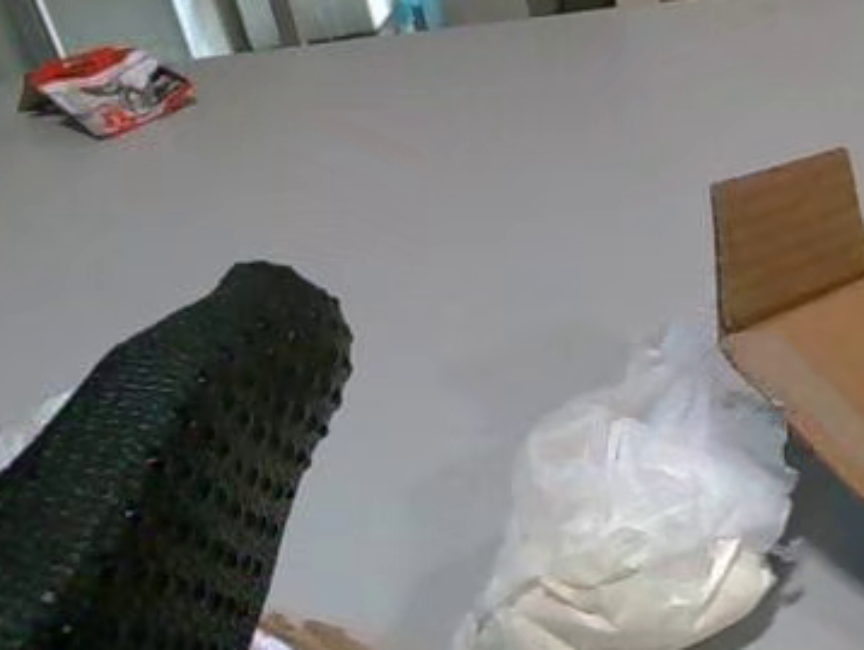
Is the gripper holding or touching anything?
No, the gripper does not appear to be holding or touching anything.
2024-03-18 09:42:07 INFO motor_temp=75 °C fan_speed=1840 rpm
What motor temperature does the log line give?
The log line gives a motor temperature of 75 °C.
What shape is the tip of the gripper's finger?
The tip of the finger is rounded.
How far should the jaws open to grab the crumpled white wad near (631, 544)?
About 4.4cm
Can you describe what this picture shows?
A dark, textured gripper finger reaches over a grey surface with a crumpled whitish plastic bundle, an open cardboard box and a red and white packet on it.
What's the end-to-end length of the crumpled white wad near (631, 544)?
About 6.8cm
